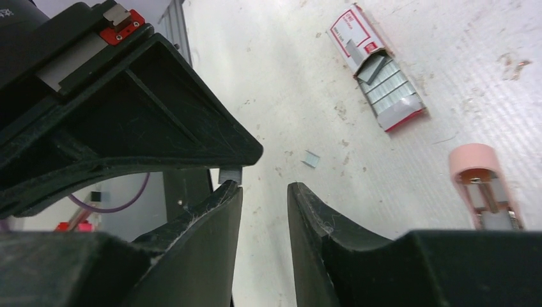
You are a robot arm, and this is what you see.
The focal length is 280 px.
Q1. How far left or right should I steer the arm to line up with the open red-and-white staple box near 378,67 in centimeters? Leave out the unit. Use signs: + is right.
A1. 10.1

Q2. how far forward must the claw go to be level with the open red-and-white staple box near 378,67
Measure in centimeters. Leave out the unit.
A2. 13.5

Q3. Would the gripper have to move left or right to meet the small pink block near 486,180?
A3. right

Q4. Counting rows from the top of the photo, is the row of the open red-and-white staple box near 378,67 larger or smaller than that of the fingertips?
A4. smaller

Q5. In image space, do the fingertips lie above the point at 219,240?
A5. yes

